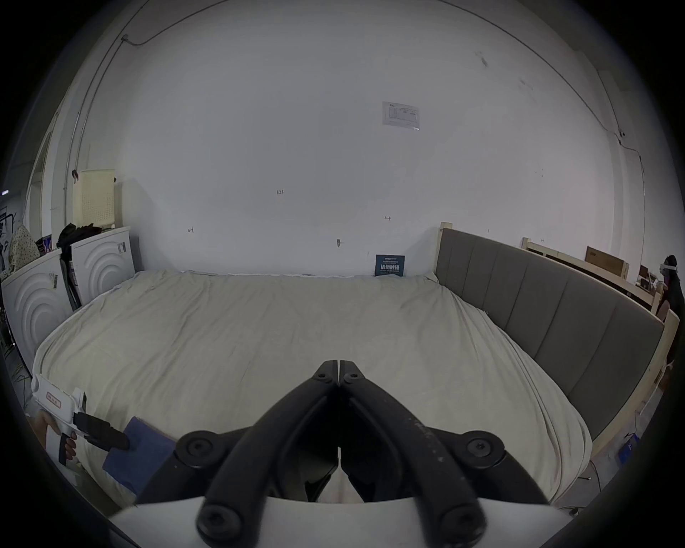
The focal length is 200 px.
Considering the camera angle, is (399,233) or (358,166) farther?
(399,233)

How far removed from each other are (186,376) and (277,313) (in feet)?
1.245

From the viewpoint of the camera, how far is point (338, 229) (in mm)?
1125

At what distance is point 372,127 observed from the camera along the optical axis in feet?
3.081

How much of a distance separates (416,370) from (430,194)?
3.299 feet

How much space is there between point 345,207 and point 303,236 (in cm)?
28.7

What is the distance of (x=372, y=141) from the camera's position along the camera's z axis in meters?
0.967

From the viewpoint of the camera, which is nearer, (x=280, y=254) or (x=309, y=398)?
(x=309, y=398)

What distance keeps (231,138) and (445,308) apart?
1437 mm

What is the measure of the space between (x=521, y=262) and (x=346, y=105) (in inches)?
45.00

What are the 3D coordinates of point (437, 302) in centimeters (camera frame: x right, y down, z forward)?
(39.7, 11.6, 78.5)

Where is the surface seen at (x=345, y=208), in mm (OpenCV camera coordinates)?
(14, -365, 1089)

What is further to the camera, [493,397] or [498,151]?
[498,151]

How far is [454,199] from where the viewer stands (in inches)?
42.51

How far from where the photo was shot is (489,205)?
3.566ft

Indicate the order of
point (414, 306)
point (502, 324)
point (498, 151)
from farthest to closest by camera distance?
point (498, 151) → point (414, 306) → point (502, 324)

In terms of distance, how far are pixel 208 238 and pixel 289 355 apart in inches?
41.00

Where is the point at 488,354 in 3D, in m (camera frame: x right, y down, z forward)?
(0.413, 0.226, 0.450)

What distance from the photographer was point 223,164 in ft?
3.151

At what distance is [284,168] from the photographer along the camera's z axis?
1001mm

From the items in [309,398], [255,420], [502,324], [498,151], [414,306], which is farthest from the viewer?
[498,151]

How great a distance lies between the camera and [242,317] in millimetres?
641

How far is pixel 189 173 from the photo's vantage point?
3.129ft
